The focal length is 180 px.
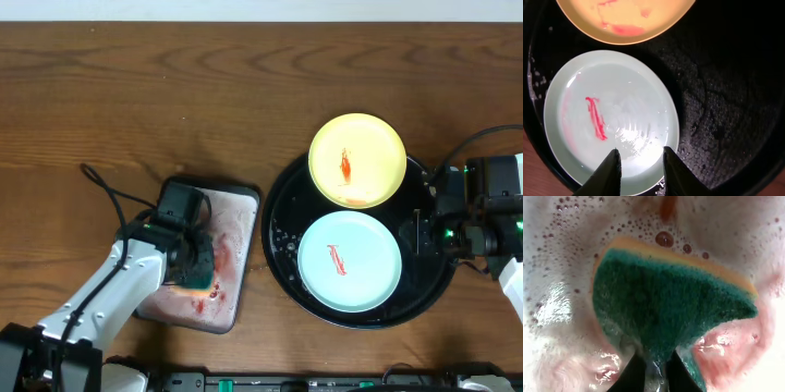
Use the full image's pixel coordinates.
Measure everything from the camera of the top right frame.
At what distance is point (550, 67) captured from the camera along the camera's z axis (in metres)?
0.243

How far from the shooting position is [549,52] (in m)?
0.239

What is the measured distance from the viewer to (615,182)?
7.8cm

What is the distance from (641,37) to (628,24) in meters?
0.023

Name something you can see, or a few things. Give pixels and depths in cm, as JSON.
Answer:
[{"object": "mint plate", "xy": [610, 117], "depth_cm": 22.8}]

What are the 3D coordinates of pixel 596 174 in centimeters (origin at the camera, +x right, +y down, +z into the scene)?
(-2.2, 2.9, 6.6)

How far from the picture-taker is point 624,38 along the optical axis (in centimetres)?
20.4

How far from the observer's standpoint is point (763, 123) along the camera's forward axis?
0.192 m

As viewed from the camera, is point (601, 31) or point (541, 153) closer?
point (601, 31)

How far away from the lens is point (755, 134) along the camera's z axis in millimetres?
195

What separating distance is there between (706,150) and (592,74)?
0.169 m

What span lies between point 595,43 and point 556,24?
0.224 ft

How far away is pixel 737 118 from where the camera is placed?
0.646ft

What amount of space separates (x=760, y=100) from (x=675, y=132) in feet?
0.303

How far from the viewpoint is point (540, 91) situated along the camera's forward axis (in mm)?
252

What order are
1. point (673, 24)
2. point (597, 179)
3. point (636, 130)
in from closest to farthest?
point (597, 179) < point (673, 24) < point (636, 130)

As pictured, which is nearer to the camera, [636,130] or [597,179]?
[597,179]

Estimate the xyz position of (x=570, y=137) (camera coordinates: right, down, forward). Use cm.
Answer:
(-12.3, 5.8, 24.9)
